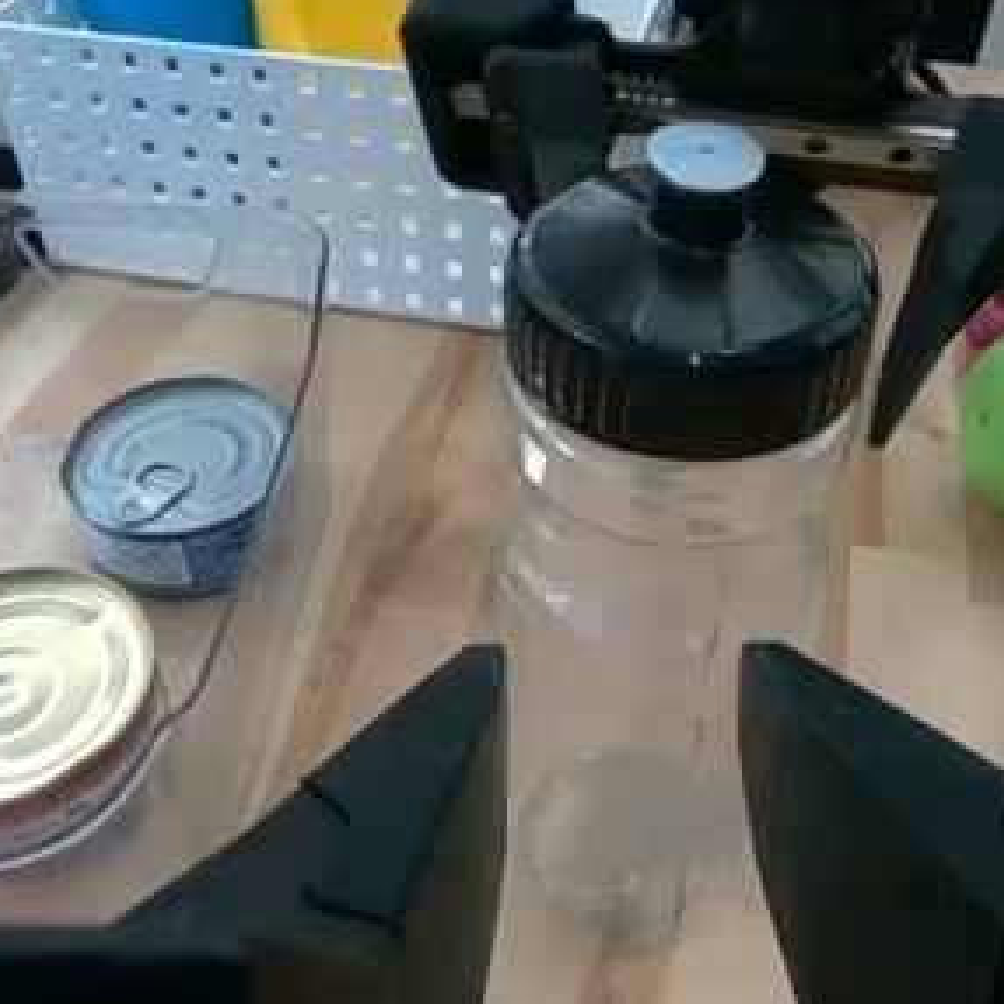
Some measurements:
### If the image were mirrored left to right before planning, on which side, left or right, would the basket near [148, 120] appear?
right

### Say the black lid near [694, 278] is blown leftward. Does it drift toward the edge or the middle of the image?
the middle

### If the image were mistakenly rotated a full 360 degrees, which side of centre would the basket near [148, 120] land on, left or right?
left

